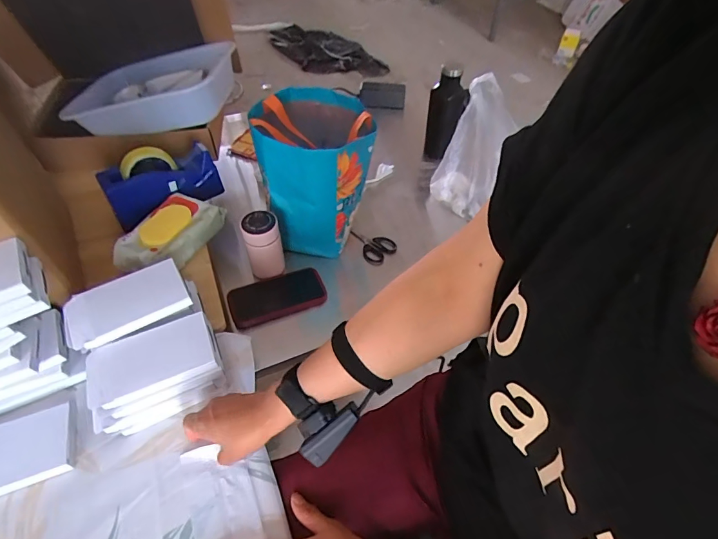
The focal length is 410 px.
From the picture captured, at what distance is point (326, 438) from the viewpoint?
42.0 cm

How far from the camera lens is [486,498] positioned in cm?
36.5

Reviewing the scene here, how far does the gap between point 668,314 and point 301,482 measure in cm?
45.5

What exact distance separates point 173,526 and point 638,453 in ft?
1.634

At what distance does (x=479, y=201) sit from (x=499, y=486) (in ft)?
2.118

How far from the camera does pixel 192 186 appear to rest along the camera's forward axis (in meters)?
0.812

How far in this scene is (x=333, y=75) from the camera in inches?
105.60

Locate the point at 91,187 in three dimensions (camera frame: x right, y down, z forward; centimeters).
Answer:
(-60.6, -18.5, 91.9)

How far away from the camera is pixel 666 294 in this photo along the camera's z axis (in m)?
0.184

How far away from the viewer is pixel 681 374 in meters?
0.177

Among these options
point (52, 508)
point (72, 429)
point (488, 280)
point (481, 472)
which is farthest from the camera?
point (72, 429)

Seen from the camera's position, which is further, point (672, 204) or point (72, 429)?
point (72, 429)

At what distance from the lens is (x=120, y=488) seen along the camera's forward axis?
0.498 metres

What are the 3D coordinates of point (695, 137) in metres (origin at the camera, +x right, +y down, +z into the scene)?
(0.151, -0.059, 0.182)

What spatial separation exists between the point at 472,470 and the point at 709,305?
0.950 ft

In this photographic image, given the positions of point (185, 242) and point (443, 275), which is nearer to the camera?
point (443, 275)

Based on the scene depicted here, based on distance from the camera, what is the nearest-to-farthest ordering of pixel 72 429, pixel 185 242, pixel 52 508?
pixel 52 508 < pixel 72 429 < pixel 185 242

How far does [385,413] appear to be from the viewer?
538mm

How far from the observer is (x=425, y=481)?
19.39 inches

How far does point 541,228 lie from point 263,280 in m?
0.597

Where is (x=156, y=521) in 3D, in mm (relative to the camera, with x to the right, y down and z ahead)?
(-239, 297, 479)

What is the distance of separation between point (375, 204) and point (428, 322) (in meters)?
0.592

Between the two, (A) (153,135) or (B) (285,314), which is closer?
(B) (285,314)
